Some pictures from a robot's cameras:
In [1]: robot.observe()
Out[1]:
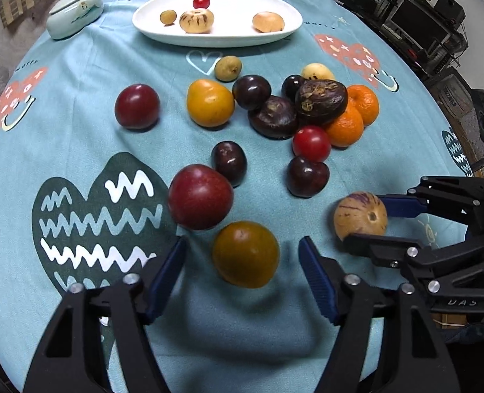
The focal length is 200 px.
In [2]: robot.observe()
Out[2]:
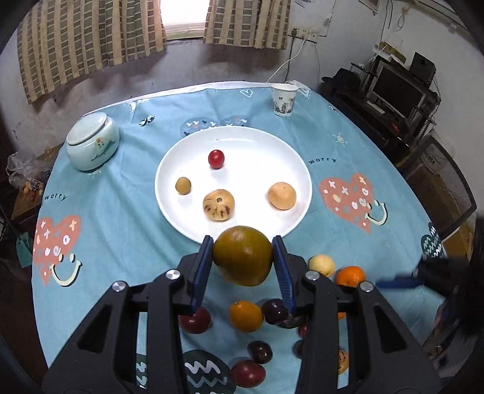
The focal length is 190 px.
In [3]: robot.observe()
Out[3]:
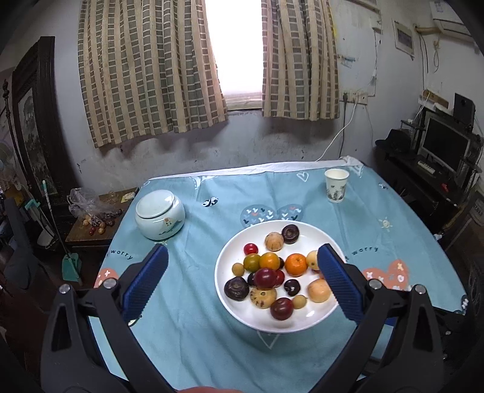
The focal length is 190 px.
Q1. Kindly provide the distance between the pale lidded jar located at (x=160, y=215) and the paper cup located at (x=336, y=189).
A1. 46.4 centimetres.

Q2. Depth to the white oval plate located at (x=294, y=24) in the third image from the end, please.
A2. 20.5 centimetres.

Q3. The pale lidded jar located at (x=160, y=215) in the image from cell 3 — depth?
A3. 40.3 centimetres.

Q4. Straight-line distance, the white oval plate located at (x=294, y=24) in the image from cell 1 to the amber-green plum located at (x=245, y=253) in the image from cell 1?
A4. 29.9 centimetres.

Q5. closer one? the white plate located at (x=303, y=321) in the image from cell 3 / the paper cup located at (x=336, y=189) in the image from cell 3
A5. The white plate.

